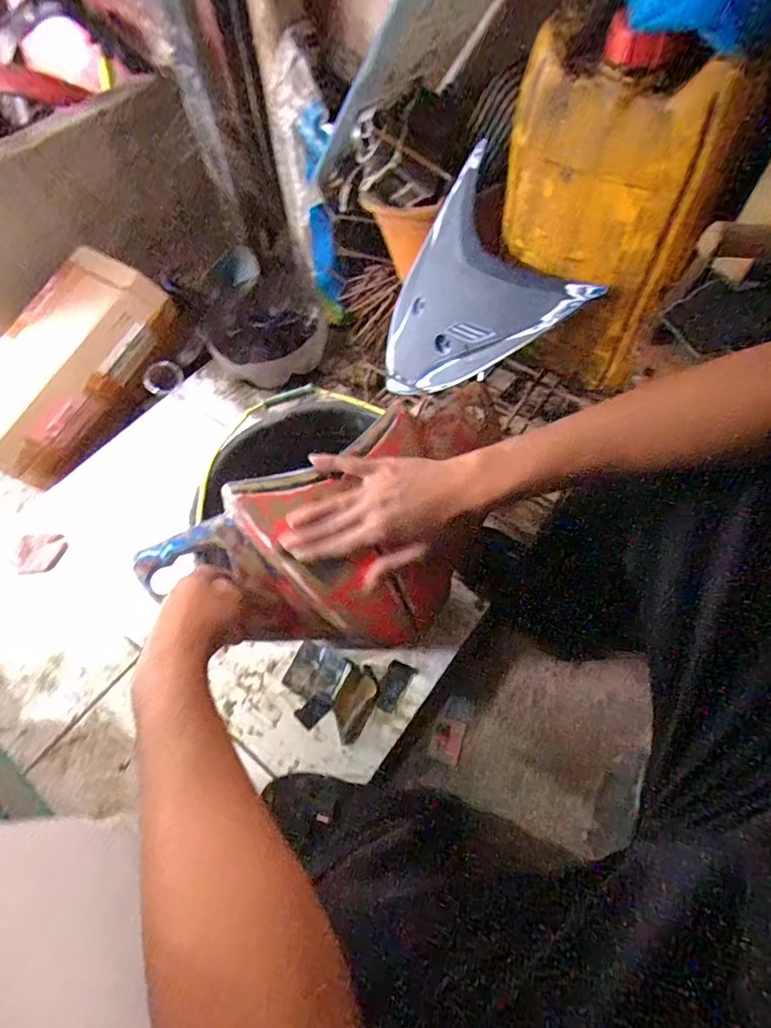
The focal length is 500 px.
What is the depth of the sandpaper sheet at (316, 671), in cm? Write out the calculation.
Endpoints: (335, 649), (303, 700)
True size ≈ 9.4 cm
Size in pixels = √((335 - 303)² + (700 - 649)²) = 60 px
Depth = focal length × true size / size in pixels = 500 × 9.4 / 60 = 78.3 cm
